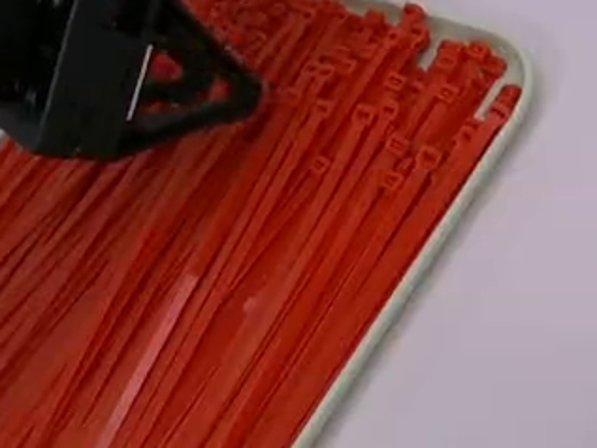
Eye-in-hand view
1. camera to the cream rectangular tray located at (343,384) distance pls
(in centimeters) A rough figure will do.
28 cm
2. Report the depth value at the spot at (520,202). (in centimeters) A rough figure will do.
29 cm
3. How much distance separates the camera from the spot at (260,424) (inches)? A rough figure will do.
11 in
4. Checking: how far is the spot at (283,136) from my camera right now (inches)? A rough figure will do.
13 in
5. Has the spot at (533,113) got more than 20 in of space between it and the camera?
No
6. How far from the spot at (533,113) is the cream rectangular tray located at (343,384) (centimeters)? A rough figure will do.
14 cm
